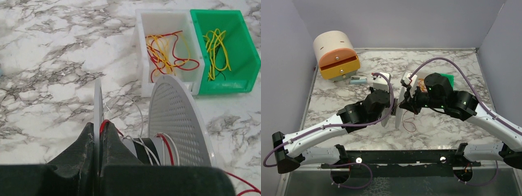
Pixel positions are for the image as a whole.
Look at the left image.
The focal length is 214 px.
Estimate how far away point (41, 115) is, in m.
0.424
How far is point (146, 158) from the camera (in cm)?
17.6
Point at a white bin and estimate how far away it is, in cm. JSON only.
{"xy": [162, 13], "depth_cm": 45.4}
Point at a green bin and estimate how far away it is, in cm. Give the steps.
Location: (248, 41)
Opposite edges: (223, 10), (231, 93)
Size in pixels = sqrt((231 - 223)^2 + (93 - 10)^2) = 83 px
Physical size ≈ 18.6 cm
Distance from the camera = focal length * physical size / size in pixels = 214 * 18.6 / 83 = 48.0 cm
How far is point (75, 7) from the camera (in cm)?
53.8
